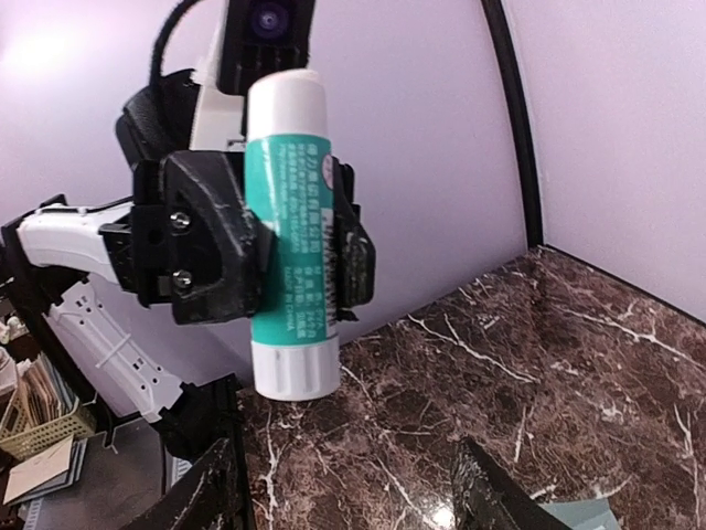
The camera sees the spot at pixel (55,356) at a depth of 543 mm.
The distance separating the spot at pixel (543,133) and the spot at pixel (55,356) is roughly 1033 mm.
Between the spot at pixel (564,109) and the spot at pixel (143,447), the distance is 983 mm.
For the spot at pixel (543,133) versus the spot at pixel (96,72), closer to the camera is the spot at pixel (96,72).
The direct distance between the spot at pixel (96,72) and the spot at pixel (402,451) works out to 700 mm.
